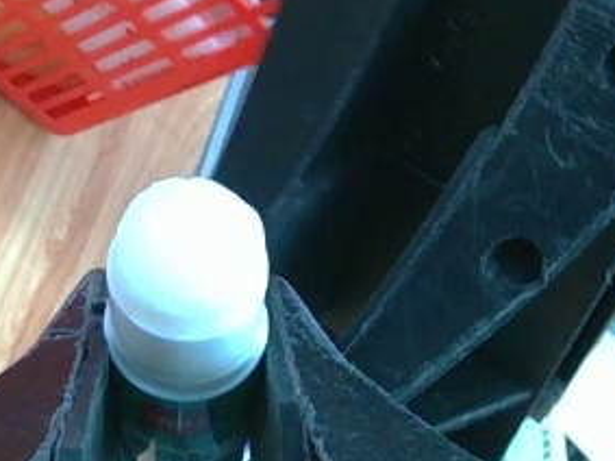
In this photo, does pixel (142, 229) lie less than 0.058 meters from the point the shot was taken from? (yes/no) No.
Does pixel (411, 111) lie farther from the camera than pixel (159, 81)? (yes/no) No.
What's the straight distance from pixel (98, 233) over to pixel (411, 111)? Roughly 0.414 meters in a straight line.
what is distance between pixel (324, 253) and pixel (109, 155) Roughly 0.436 meters.
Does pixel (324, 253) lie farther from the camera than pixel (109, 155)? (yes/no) No.
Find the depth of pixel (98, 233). About 0.560 meters.
